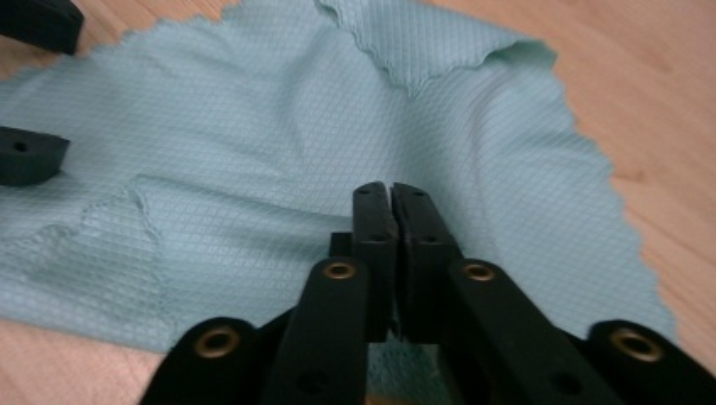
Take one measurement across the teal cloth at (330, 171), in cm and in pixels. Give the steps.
Physical span: about 20.6 cm
Endpoints: (51, 179), (608, 164)
Span in the image = sqrt((608 - 51)^2 + (179 - 164)^2) = 557 px
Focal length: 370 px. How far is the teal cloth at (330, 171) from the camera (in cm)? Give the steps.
Depth = focal length * physical span / span in the image = 370 * 20.6 / 557 = 13.7 cm
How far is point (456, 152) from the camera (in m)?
0.134
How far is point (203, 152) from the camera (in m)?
0.134
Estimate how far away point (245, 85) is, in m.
0.145
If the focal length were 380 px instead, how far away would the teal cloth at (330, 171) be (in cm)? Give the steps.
Depth = focal length * physical span / span in the image = 380 * 20.6 / 557 = 14.1 cm
